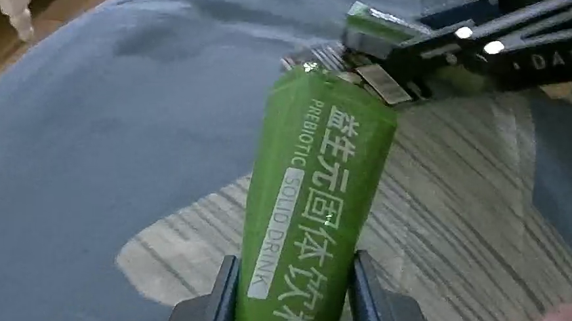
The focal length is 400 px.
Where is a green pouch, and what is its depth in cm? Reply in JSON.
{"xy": [305, 246], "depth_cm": 10.4}
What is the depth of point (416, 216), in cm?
15.6
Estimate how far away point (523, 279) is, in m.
0.14
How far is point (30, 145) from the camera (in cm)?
16.3
